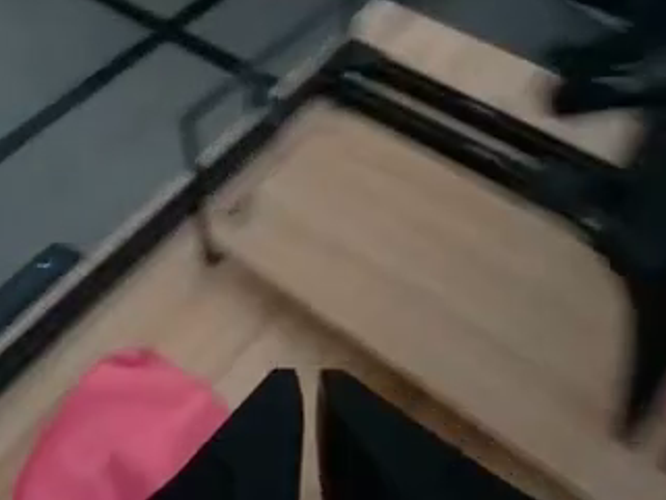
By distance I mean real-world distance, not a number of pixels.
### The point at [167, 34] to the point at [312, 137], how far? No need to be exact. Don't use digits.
six feet

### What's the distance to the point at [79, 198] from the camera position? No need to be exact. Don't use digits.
six feet

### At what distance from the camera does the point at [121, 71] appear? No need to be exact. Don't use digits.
seven feet

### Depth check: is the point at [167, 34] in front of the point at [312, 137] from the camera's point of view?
nope

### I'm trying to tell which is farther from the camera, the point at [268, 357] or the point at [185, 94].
the point at [185, 94]

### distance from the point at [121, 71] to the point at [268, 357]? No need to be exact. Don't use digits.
six feet

